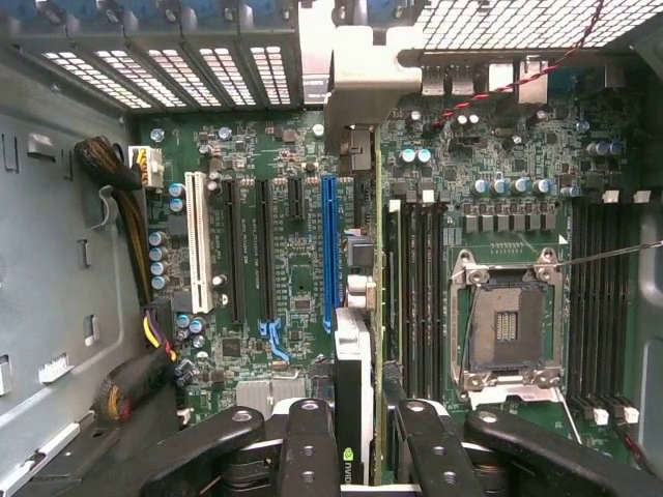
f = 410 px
How wide is the bare CPU socket located at (x=508, y=322), for grasping purposes? A rough figure will do.
=> Around 2 inches across.
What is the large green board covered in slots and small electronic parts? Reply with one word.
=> Motherboard
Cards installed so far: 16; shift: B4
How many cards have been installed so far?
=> 16 cards
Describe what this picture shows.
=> A black robotic gripper holds a graphics card upright over a green motherboard inside an open metal computer case, with memory slots and an empty processor socket to the right.
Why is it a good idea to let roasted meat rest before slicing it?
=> Resting helps the meat hold on to its juices, so less runs out when you cut it.
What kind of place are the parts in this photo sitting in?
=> They are inside an open metal computer case.
